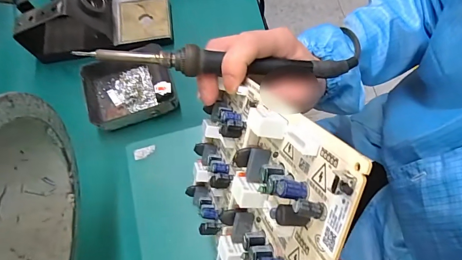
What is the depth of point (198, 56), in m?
0.215
